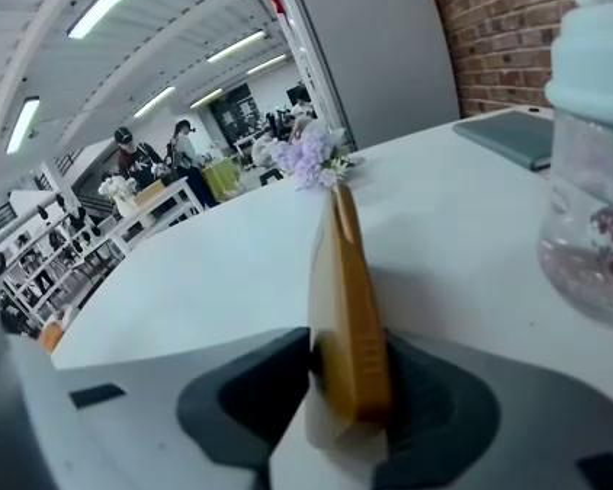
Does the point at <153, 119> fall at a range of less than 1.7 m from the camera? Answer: nope
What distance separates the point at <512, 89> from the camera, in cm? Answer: roughly 42.2 cm
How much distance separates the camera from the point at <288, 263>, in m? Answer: roughly 0.242 m
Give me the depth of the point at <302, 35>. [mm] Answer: roughly 588 mm
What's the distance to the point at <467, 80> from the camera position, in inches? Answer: roughly 24.4 in
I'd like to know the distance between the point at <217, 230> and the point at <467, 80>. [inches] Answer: roughly 42.5 in
